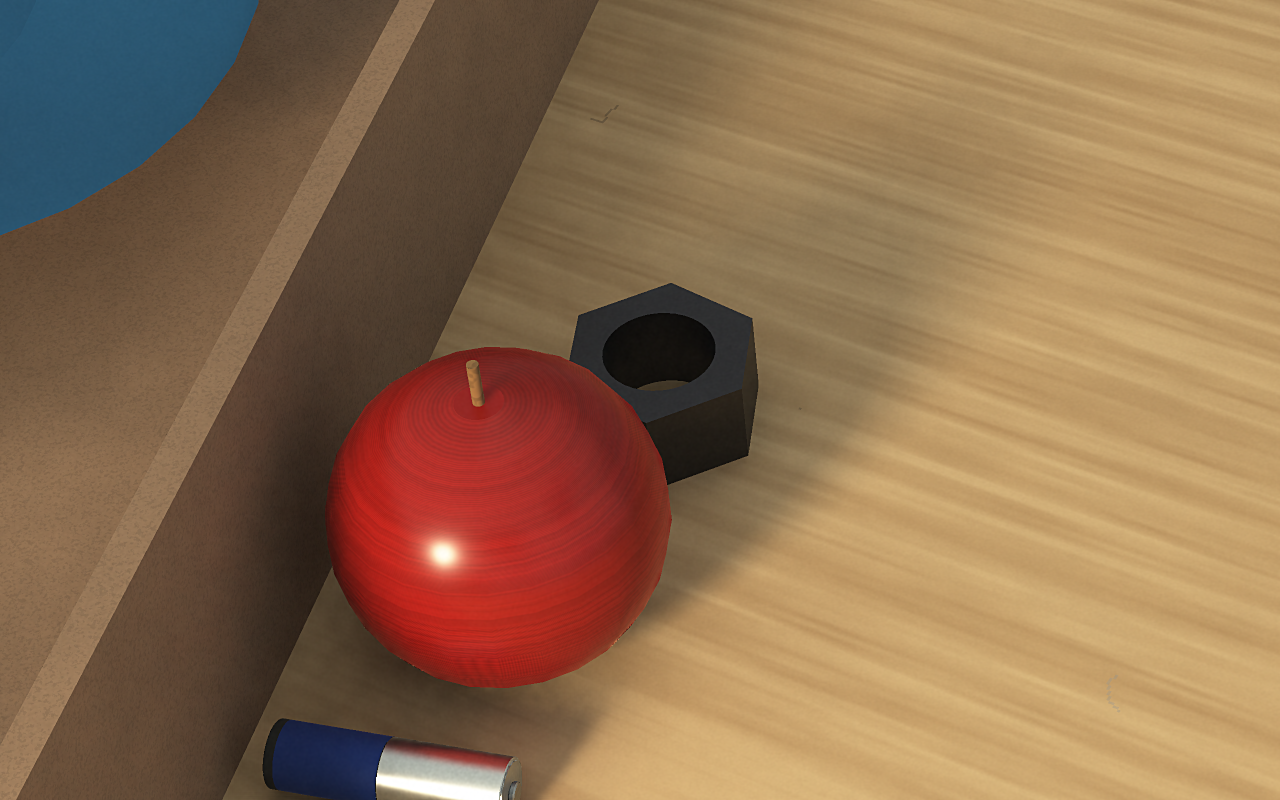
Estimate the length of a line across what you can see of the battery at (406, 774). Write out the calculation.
True span ≈ 5.2 cm
Endpoints: (264, 751), (520, 794)
Span in pixels = √((520 - 264)² + (794 - 751)²) = 260 px
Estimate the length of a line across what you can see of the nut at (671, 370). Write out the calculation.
True span ≈ 4.3 cm
Endpoints: (644, 292), (706, 470)
Span in pixels = √((706 - 644)² + (470 - 292)²) = 188 px
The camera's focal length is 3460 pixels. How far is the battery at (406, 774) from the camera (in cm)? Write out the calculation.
Distance = focal length · true span / span in pixels = 3460 · 5.2 / 260 = 69.2 cm
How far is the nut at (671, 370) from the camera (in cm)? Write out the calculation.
Distance = focal length · true span / span in pixels = 3460 · 4.3 / 188 = 79.1 cm
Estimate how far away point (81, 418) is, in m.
0.774
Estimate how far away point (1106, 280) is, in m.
0.781
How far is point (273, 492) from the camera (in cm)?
69.9
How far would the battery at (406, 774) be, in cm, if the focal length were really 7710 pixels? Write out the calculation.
Distance = focal length · true span / span in pixels = 7710 · 5.2 / 260 = 154.2 cm
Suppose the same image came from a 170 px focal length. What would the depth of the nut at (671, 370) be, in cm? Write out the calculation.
Distance = focal length · true span / span in pixels = 170 · 4.3 / 188 = 3.9 cm
